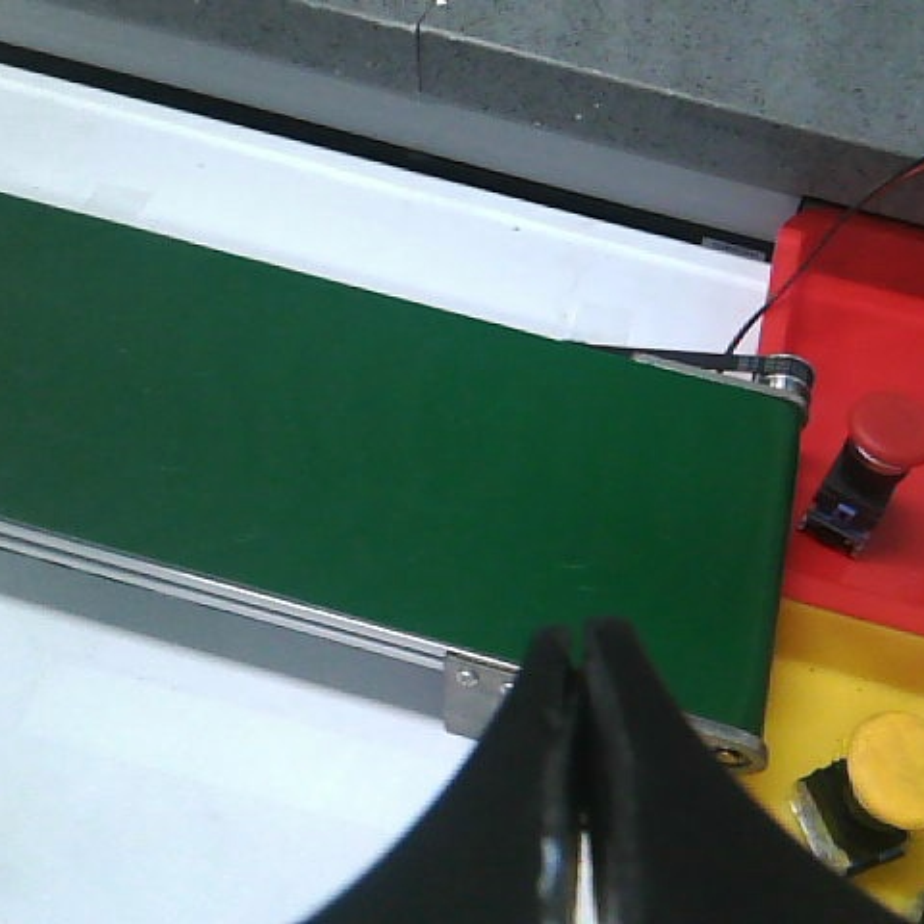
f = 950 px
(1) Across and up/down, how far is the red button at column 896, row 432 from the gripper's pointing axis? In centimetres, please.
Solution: Go 12.7 cm right and 6.2 cm down.
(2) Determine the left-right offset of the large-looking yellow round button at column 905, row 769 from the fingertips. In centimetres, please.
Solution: I'd say 10.3 cm right.
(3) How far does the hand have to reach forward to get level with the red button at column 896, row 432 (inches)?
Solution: 10.5 in more.
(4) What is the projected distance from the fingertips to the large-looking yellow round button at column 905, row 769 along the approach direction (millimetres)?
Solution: That'd be 152 mm.
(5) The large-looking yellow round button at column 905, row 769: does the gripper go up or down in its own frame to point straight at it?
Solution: It's down in the gripper's frame.
